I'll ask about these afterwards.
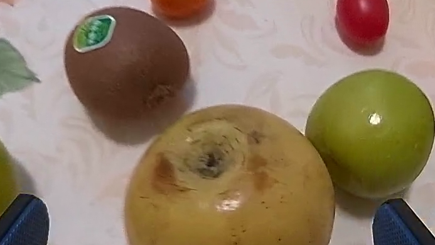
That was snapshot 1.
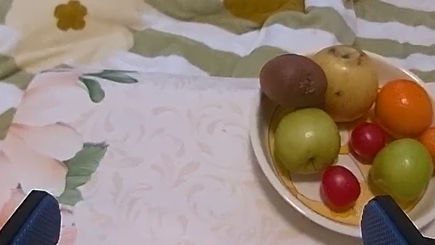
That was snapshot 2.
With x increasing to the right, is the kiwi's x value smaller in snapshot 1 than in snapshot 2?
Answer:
yes
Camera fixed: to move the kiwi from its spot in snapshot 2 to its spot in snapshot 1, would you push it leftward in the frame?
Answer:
yes
